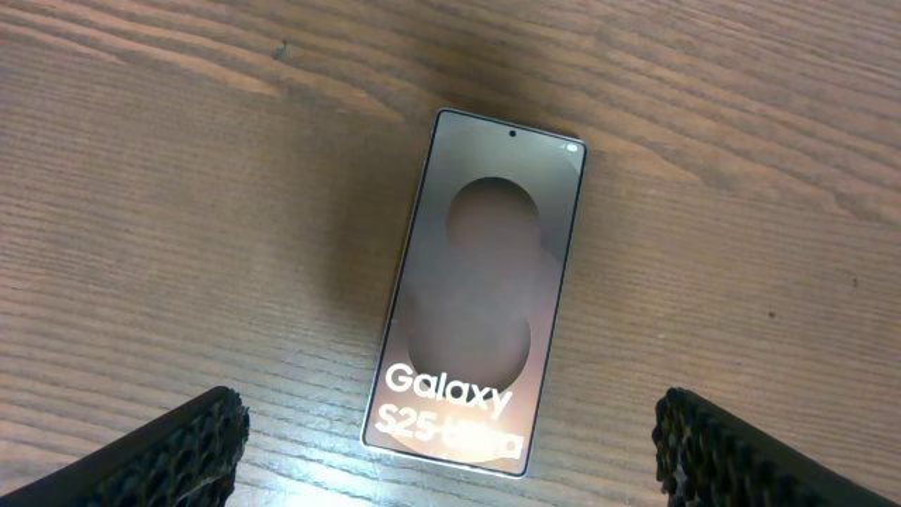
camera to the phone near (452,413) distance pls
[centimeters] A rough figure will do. About 21 centimeters
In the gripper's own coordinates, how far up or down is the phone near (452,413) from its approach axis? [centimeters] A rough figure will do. Down 8 centimeters
